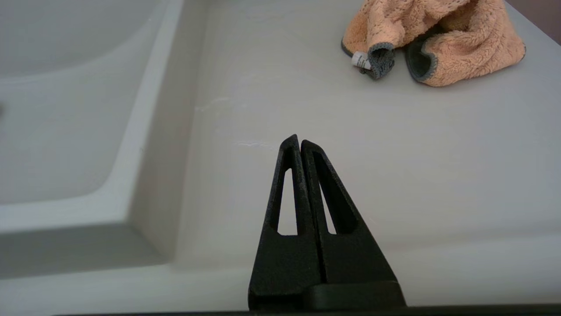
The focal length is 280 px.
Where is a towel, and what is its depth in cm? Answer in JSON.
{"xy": [438, 39], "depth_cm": 25.0}
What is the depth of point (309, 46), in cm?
31.7
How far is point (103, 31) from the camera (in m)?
0.34
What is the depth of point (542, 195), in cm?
19.9
